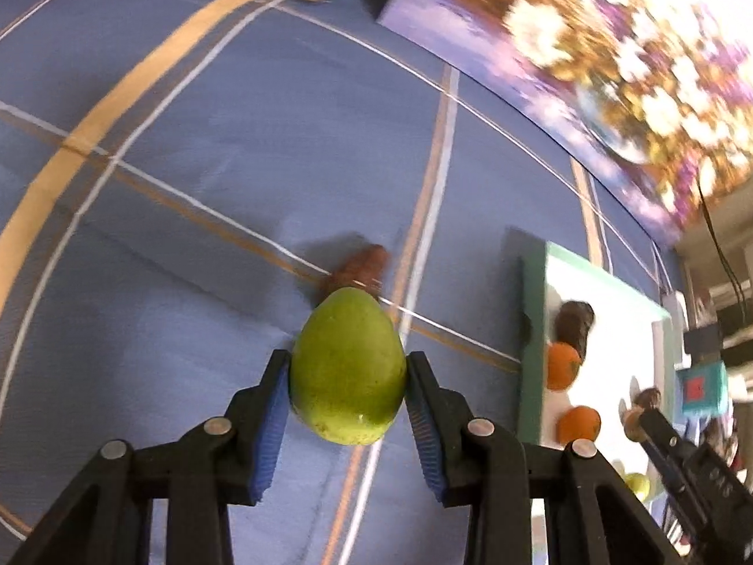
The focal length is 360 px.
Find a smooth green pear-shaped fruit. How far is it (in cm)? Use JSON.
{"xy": [349, 358], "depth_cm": 10.4}
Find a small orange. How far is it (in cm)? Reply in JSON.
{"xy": [564, 361], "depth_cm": 21.1}
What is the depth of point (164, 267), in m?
0.168
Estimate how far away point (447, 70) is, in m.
0.332
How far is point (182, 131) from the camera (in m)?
0.197
